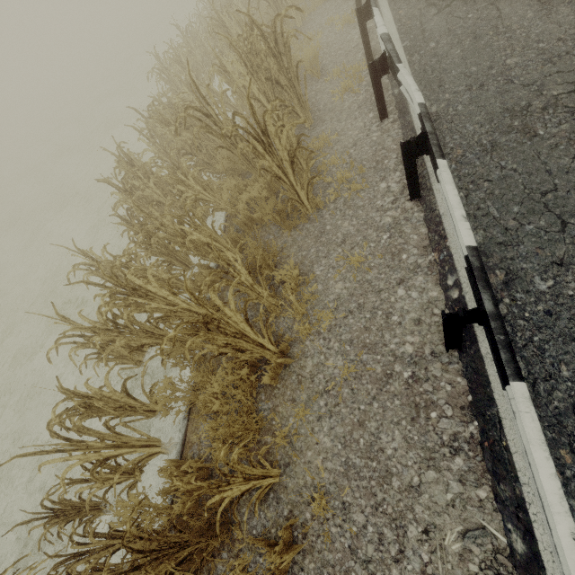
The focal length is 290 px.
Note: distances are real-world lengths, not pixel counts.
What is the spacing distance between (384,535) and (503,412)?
141 centimetres

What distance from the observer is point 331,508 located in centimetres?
266

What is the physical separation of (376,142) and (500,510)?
15.5ft

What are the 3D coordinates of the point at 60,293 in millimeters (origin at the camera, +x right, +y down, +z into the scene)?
(-7095, 183, 8992)

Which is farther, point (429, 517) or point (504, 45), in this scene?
point (504, 45)

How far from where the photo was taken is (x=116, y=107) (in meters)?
17.6

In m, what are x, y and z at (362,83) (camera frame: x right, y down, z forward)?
(1.46, -3.98, 5.60)

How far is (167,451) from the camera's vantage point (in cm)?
427

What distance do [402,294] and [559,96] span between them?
9.41 ft

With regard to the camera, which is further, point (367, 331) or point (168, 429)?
point (168, 429)

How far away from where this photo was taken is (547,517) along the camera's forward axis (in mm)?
1491

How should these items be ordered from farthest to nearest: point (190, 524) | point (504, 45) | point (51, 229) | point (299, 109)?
point (51, 229), point (299, 109), point (504, 45), point (190, 524)

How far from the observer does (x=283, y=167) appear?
3861 mm

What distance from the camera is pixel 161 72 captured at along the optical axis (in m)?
9.32

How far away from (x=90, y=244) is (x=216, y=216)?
19.0 ft

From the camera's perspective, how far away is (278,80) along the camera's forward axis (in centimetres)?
506

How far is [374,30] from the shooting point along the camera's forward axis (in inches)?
246

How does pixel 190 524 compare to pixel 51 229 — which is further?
pixel 51 229

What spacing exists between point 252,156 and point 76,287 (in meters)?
6.98

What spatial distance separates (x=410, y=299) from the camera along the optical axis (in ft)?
10.5

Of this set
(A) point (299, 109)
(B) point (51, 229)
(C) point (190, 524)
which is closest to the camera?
(C) point (190, 524)

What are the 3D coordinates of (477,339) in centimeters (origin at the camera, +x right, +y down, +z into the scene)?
(173, 47, 262)
